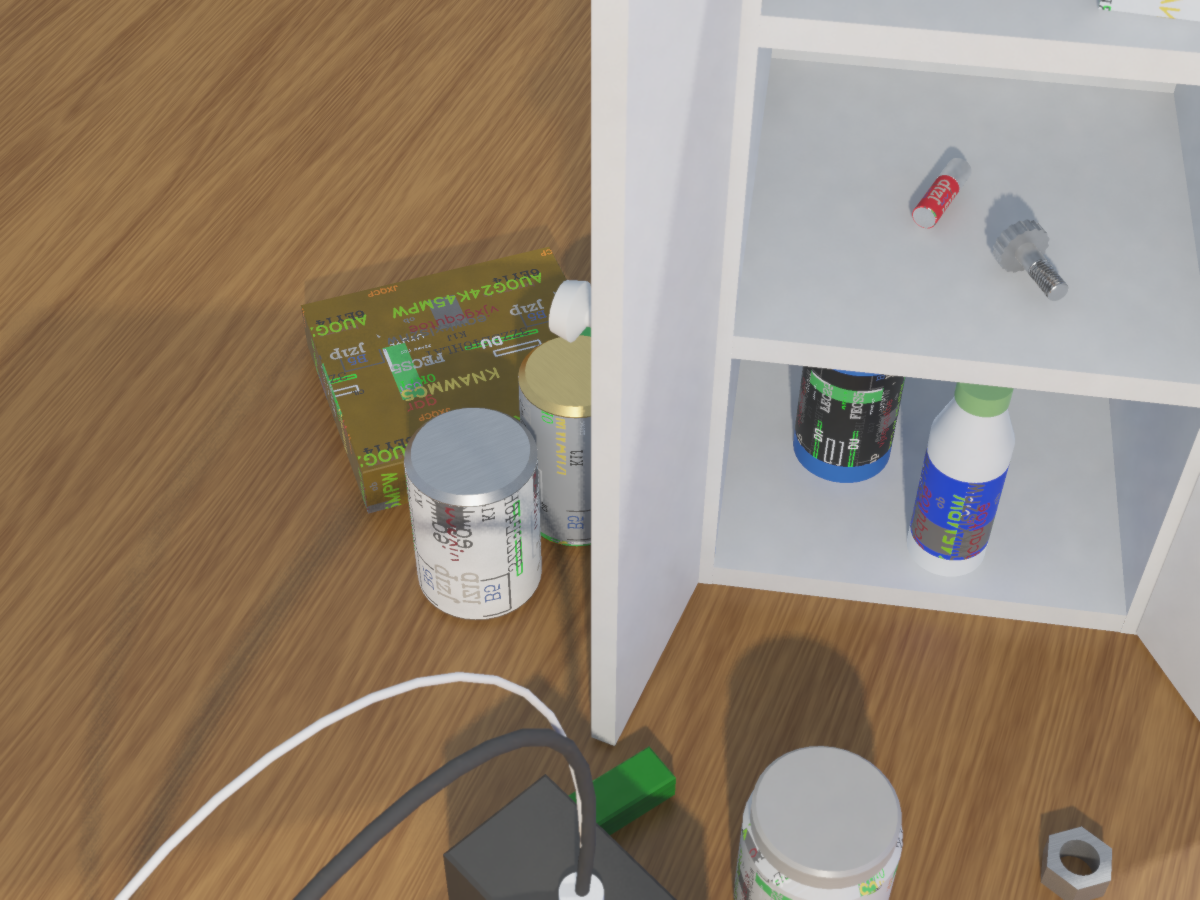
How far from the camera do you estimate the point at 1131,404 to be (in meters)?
1.02

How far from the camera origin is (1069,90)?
1.00 meters

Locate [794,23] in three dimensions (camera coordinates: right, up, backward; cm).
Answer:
(8.3, 18.2, -71.4)

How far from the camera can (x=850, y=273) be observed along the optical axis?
0.88 meters

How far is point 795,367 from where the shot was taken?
110.4 cm

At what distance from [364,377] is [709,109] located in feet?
1.36

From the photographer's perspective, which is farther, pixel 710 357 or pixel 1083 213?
pixel 1083 213

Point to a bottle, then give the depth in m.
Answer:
[962, 480], 0.924 m

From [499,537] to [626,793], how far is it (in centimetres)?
15.7

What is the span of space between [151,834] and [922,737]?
1.382 ft

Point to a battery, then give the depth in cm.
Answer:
(941, 193), 90.8 cm

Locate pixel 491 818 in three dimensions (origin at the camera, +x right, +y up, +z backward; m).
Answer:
(-0.052, -0.176, -0.796)

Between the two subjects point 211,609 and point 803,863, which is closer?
point 803,863

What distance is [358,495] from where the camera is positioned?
3.436 feet

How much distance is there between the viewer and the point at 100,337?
1.14m

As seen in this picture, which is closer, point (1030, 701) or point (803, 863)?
point (803, 863)

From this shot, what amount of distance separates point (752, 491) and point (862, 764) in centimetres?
25.9

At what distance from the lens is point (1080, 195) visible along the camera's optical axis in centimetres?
92.9

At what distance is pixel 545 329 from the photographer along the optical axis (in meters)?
1.09
